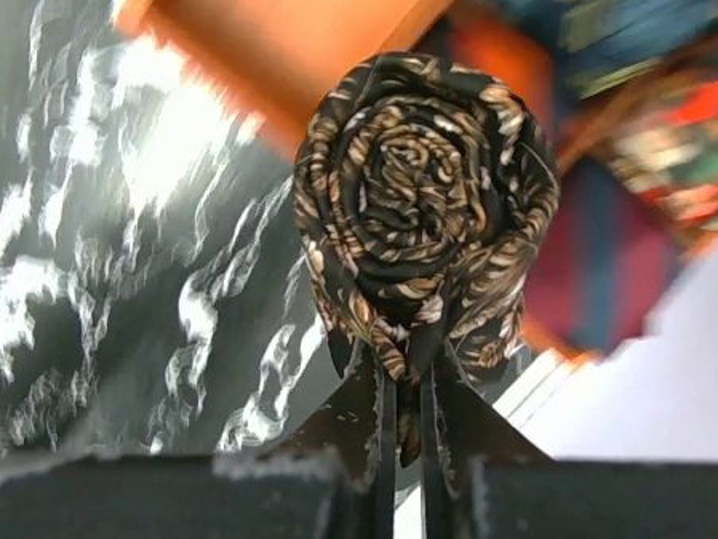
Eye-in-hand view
1. Is it the case that the surface at [250, 405] lies farther from the camera than the surface at [501, 219]? (yes/no)
Yes.
2. Give me the depth of the surface at [582, 179]. Round it.
25 centimeters.
3. For my depth test, please say which of the surface at [653, 71] and the surface at [192, 357] is the farther object.
The surface at [192, 357].
4. Estimate the camera's range to the surface at [584, 335]. Round it.
27 centimeters.
5. Could you estimate how far the surface at [563, 387] is from the camera? Round it.
38 centimeters.
6. how far apart the surface at [582, 179] and the surface at [250, 405]
Round it.
23 centimeters.
7. Based on this photo, what's the distance between the surface at [653, 71] and the surface at [501, 219]? Round it.
15 centimeters.
